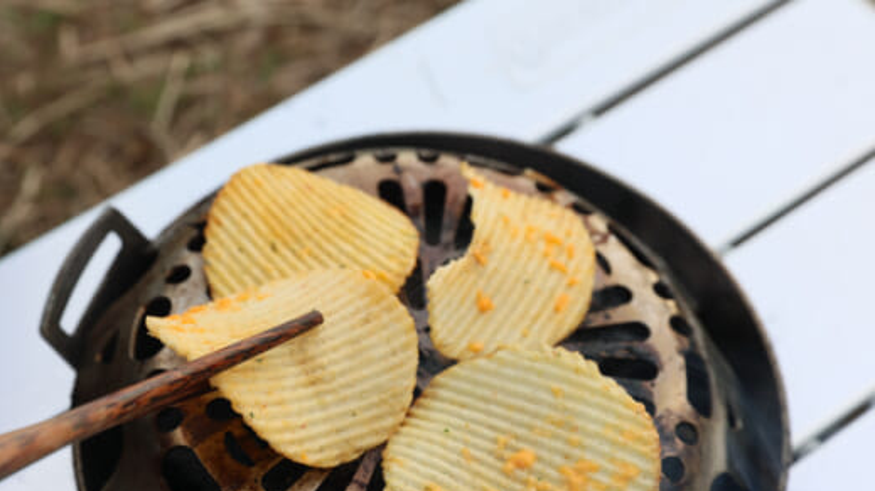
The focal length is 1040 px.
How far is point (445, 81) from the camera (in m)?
0.318
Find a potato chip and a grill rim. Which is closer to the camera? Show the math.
Potato chip: pixel (521, 476), depth ≈ 19.5 cm
Grill rim: pixel (606, 203), depth ≈ 26.6 cm
Compare the depths: 19.5 < 26.6
Answer: potato chip
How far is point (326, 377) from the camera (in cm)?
20.0
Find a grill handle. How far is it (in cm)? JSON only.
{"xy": [107, 289], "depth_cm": 23.6}
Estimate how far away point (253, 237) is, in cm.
21.5
